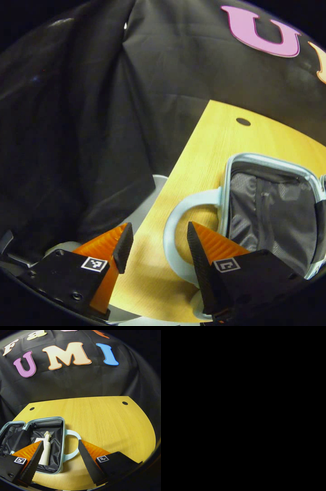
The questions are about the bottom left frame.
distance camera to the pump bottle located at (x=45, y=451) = 9 inches
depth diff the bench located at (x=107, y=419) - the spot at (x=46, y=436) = 5 inches
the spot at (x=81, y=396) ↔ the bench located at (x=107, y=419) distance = 16 inches
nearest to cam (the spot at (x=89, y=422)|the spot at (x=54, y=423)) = The spot at (x=54, y=423)
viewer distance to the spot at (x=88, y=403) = 25 inches
